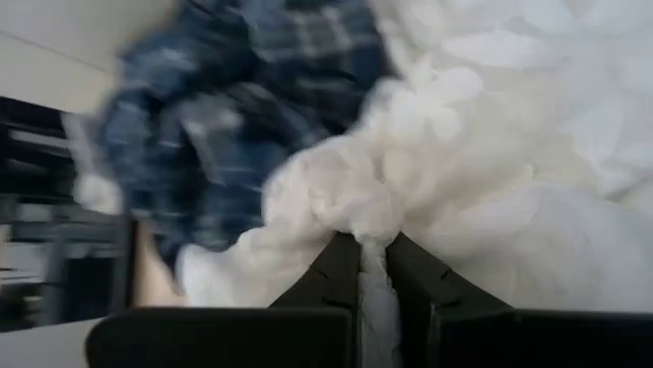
Between the surface at (x=139, y=278) and the surface at (x=381, y=224), the object deeper in the scene is the surface at (x=139, y=278).
Relative to the camera, the surface at (x=628, y=66) sits at a depth of 13 centimetres.
The surface at (x=390, y=36) and the surface at (x=239, y=153) are 11 centimetres apart.
The camera sees the surface at (x=116, y=59) at a depth of 30 centimetres.
